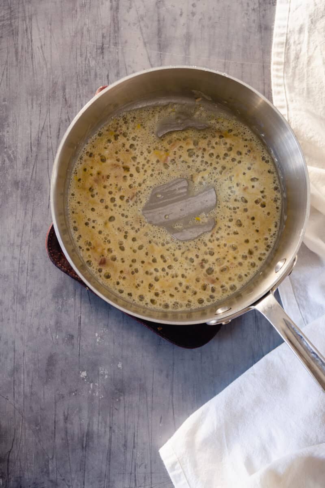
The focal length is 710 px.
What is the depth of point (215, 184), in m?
0.574
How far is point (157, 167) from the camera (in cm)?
57.5
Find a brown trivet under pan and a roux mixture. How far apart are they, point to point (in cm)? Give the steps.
Brown trivet under pan: pixel (161, 329), depth ≈ 57.9 cm
Roux mixture: pixel (155, 246), depth ≈ 56.8 cm
Difference in the image plane ≈ 6.8 cm
Depth difference = 57.9 - 56.8 = 1.1 cm
Distance = √(difference in the image plane² + depth difference²) = √(6.8² + 1.1²) = 6.9 cm
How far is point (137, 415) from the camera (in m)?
0.592
